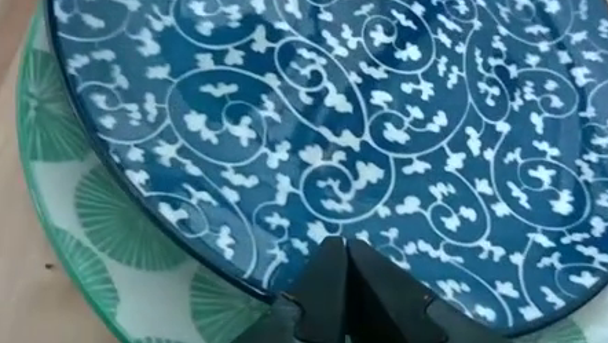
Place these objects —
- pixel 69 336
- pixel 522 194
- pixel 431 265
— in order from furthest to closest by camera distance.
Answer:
pixel 522 194 > pixel 431 265 > pixel 69 336

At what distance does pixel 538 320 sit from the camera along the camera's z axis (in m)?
0.124

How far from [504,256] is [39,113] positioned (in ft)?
0.442

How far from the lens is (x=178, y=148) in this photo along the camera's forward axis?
0.118 metres

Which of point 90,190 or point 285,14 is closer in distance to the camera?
point 90,190

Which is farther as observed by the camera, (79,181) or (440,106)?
(440,106)

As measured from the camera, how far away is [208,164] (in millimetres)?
120

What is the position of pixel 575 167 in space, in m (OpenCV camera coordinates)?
(0.096, -0.001, 0.157)

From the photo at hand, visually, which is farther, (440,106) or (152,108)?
(440,106)

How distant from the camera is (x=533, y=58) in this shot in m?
0.177

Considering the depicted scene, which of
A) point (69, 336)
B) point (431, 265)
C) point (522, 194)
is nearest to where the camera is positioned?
point (69, 336)

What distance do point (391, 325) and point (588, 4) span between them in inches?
7.24

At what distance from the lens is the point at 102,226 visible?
0.106 m

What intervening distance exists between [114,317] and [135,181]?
3.2 centimetres

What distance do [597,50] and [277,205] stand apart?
15.1 centimetres

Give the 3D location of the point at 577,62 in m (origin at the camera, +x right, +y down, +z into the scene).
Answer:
(0.109, -0.044, 0.178)

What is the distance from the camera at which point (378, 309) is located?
0.074m

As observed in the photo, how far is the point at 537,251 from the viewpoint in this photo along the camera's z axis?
13.7 cm

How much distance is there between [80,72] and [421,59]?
0.111 meters

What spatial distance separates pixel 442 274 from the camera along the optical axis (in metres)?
0.126

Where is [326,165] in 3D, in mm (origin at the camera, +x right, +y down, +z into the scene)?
(7, -2, 131)

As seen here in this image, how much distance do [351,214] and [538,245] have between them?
6.2cm

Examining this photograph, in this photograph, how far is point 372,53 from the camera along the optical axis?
154mm
